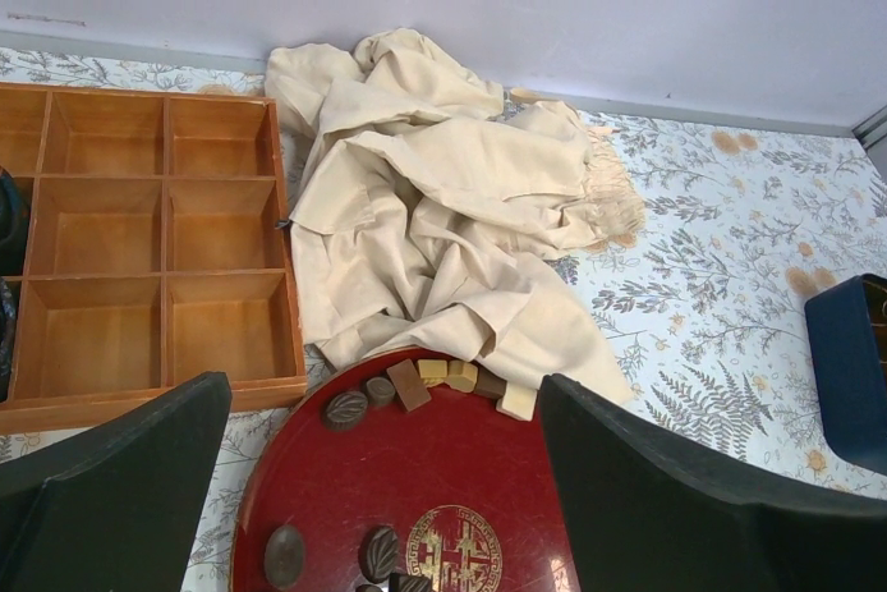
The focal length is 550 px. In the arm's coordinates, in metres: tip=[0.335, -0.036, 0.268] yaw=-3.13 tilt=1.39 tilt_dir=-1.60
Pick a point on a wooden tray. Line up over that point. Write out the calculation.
Wooden tray: at (154, 287)
Where the gripper would land: (299, 523)
Error right in the image ≈ -0.115 m
Error up in the image ≈ 0.145 m
Image right, in the arm's axes = (cos(yaw), sin(yaw)) = (cos(-3.13), sin(-3.13)) = (-1.000, -0.012)
Image up, in the arm's axes = (-sin(yaw), cos(yaw)) = (0.012, -1.000)
Move = error right · image right + error up · image up = -0.115 · (-1.000, -0.012) + 0.145 · (0.012, -1.000) = (0.117, -0.144) m
New position = tip + move = (0.335, -0.036) + (0.117, -0.144) = (0.452, -0.180) m
Distance to move = √(0.117² + (-0.144)²) = 0.186 m
Lined up before the move (within 0.02 m)? 0.186 ≥ 0.02, so no
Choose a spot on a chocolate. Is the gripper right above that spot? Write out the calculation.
Chocolate: at (380, 542)
Where the gripper would land: (299, 523)
Error right in the image ≈ 0.054 m
Error up in the image ≈ -0.011 m
Image right, in the arm's axes = (cos(yaw), sin(yaw)) = (cos(-3.13), sin(-3.13)) = (-1.000, -0.012)
Image up, in the arm's axes = (-sin(yaw), cos(yaw)) = (0.012, -1.000)
Move = error right · image right + error up · image up = 0.054 · (-1.000, -0.012) + (-0.011) · (0.012, -1.000) = (-0.054, 0.010) m
New position = tip + move = (0.335, -0.036) + (-0.054, 0.010) = (0.281, -0.026) m
Distance to move = √((-0.054)² + 0.010²) = 0.055 m
Lined up (within 0.02 m)? 0.055 ≥ 0.02, so no
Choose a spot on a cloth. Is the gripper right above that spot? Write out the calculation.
Cloth: at (447, 197)
Where the gripper would land: (299, 523)
Error right in the image ≈ 0.093 m
Error up in the image ≈ 0.242 m
Image right, in the arm's axes = (cos(yaw), sin(yaw)) = (cos(-3.13), sin(-3.13)) = (-1.000, -0.012)
Image up, in the arm's axes = (-sin(yaw), cos(yaw)) = (0.012, -1.000)
Move = error right · image right + error up · image up = 0.093 · (-1.000, -0.012) + 0.242 · (0.012, -1.000) = (-0.090, -0.243) m
New position = tip + move = (0.335, -0.036) + (-0.090, -0.243) = (0.245, -0.279) m
Distance to move = √((-0.090)² + (-0.243)²) = 0.259 m
Lined up (within 0.02 m)? 0.259 ≥ 0.02, so no
